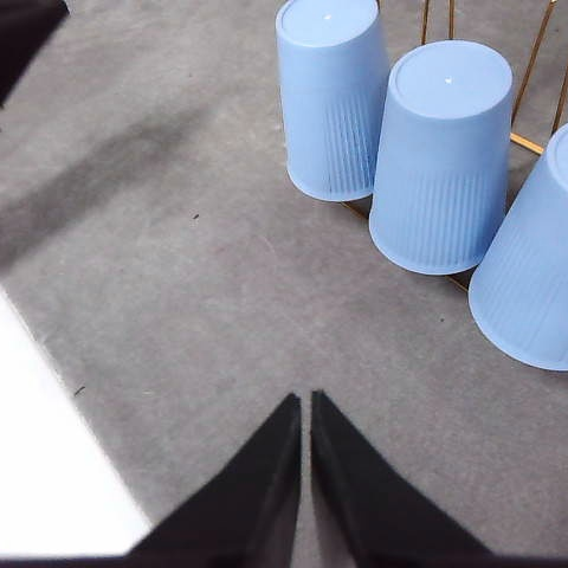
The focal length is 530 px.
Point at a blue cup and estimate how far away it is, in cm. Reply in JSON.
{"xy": [439, 200], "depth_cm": 27.0}
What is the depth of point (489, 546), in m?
0.278
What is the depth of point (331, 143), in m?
0.315
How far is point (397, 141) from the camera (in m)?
0.262
